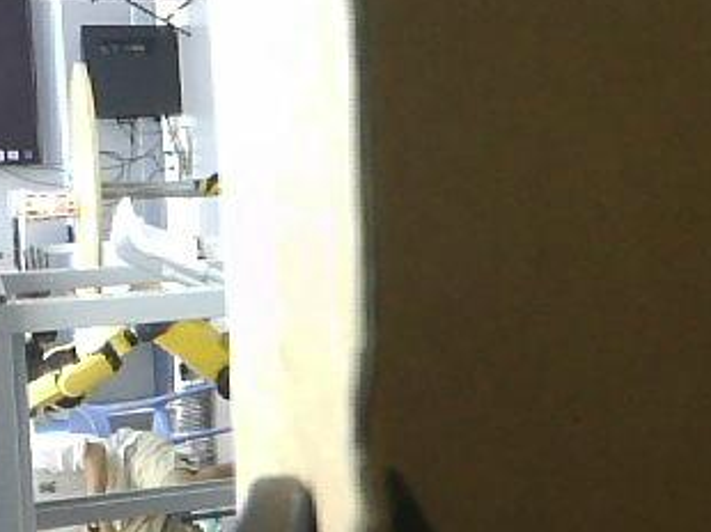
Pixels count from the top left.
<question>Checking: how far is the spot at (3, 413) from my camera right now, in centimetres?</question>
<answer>105.6</answer>
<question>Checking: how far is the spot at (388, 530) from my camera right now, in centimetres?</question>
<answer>10.0</answer>
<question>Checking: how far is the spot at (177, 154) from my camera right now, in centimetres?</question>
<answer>260.8</answer>
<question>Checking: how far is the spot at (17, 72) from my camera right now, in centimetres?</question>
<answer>236.2</answer>
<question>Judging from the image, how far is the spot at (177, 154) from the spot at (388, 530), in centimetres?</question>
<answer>255.7</answer>
